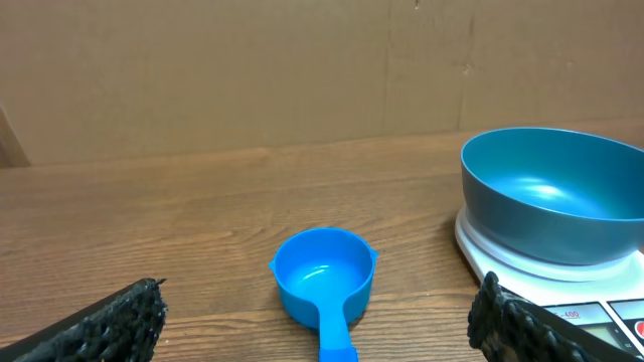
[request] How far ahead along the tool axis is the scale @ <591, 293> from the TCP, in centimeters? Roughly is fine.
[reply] 13 cm
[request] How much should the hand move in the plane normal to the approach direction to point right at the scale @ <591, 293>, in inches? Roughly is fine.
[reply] 9 in right and 5 in down
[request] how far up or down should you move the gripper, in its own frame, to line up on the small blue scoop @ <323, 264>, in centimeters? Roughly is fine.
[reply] 14 cm down
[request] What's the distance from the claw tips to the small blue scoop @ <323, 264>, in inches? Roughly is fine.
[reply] 9 in
